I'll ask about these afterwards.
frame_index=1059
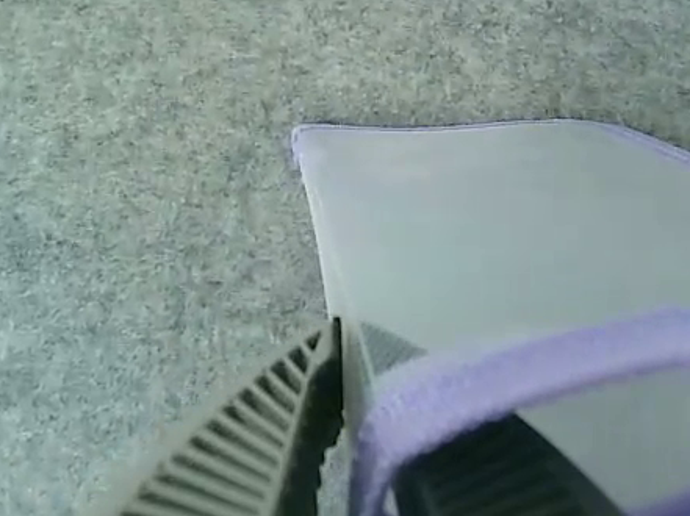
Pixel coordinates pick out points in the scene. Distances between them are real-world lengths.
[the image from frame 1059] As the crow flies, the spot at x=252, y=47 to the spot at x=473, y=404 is 239 millimeters.
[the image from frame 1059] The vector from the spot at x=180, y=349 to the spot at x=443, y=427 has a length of 201 millimeters.
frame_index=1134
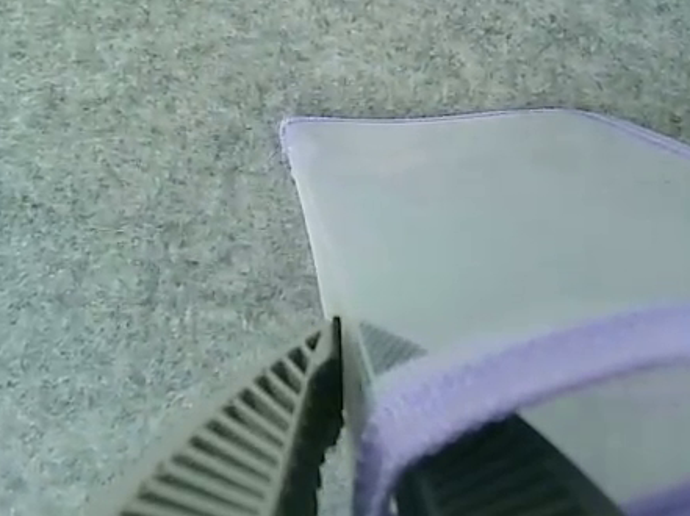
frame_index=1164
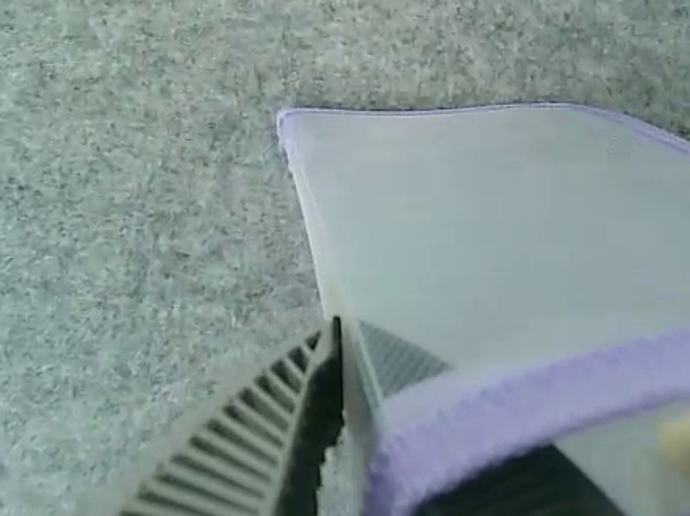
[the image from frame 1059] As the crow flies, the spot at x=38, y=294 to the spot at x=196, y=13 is 133 millimeters.
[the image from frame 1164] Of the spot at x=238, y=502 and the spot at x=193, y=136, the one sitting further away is the spot at x=193, y=136.
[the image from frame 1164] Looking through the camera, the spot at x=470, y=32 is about 286 millimeters away.
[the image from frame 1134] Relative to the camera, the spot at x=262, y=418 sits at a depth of 105 millimeters.
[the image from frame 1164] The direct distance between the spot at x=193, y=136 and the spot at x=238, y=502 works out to 209 millimeters.
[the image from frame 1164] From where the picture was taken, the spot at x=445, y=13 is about 286 millimeters away.
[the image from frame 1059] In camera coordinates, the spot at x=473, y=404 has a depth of 97 millimeters.
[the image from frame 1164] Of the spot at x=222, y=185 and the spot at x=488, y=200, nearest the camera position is the spot at x=488, y=200.
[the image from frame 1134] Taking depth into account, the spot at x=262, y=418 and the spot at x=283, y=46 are 222 millimeters apart.
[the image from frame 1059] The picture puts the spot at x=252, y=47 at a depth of 302 millimeters.
